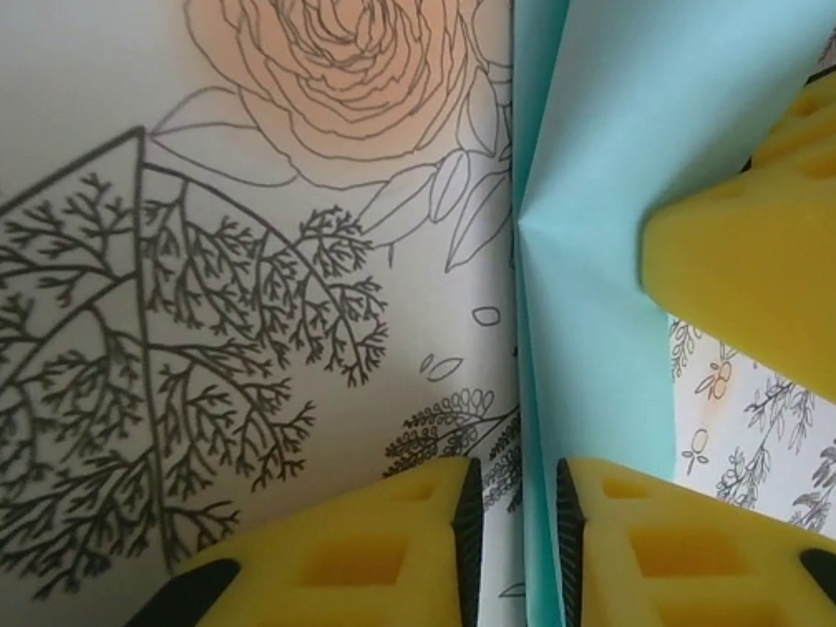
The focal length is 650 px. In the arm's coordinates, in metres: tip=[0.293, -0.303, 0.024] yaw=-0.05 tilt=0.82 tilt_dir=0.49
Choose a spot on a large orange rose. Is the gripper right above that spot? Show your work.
Large orange rose: pixel (330, 5)
Spot straight below the gripper: (483, 467)
Offset right in the image: about -0.025 m
Offset up in the image: about 0.065 m
Image right, in the arm's axes = (cos(yaw), sin(yaw)) = (cos(-0.05), sin(-0.05)) = (0.999, -0.050)
Image up, in the arm's axes = (-sin(yaw), cos(yaw)) = (0.050, 0.999)
Move = offset right * image right + offset up * image up = -0.025 * (0.999, -0.050) + 0.065 * (0.050, 0.999) = (-0.022, 0.066) m
Goal = tip + move = (0.293, -0.303) + (-0.022, 0.066) = (0.271, -0.237) m
Distance to move = sqrt((-0.022)^2 + 0.066^2) = 0.070 m
Lined up (within 0.02 m)? 0.070 >= 0.02, so no
